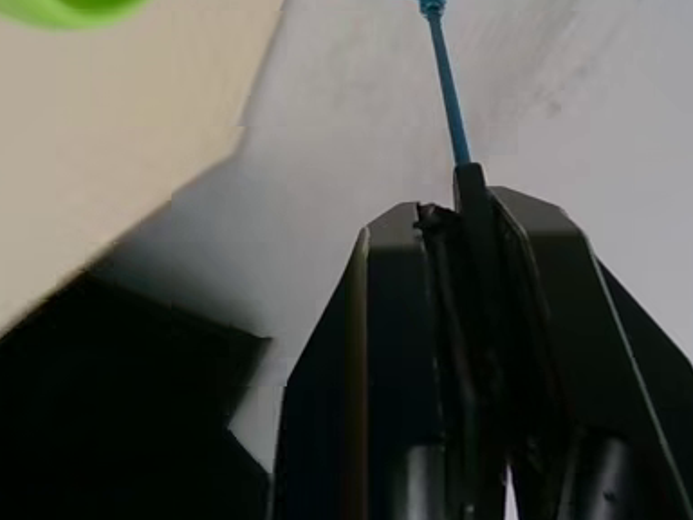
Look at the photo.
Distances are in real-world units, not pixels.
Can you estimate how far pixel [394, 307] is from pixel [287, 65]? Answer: 66.5 centimeters
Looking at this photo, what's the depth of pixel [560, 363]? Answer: 6.3 centimeters
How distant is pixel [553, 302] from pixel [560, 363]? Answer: 0.7 centimeters
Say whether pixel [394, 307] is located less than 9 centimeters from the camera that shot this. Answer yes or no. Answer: yes
